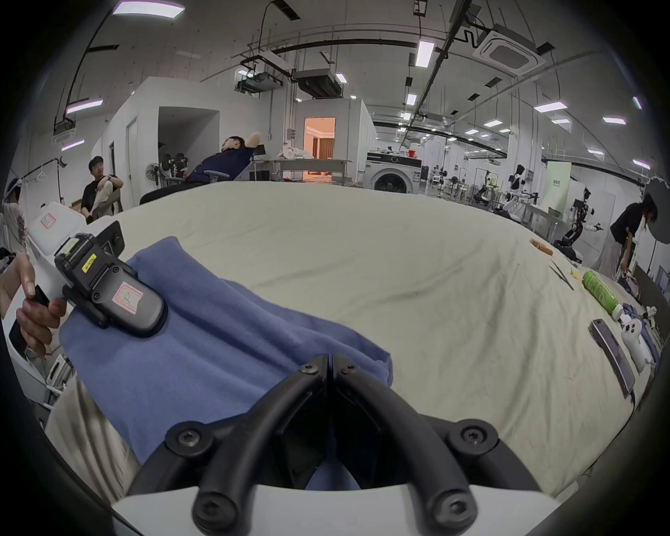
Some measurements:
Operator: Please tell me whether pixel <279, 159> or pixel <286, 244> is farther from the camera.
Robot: Pixel <279, 159>.
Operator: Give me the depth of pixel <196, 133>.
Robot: Around 411.8 centimeters.
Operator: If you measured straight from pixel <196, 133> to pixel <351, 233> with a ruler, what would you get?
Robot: Around 686.5 centimeters.
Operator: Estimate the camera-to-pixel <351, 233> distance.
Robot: Around 36.8 centimeters.
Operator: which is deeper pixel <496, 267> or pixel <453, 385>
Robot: Pixel <496, 267>.
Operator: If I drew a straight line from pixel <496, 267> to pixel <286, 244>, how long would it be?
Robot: Around 37.0 centimeters.
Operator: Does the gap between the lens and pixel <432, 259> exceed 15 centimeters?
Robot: Yes.
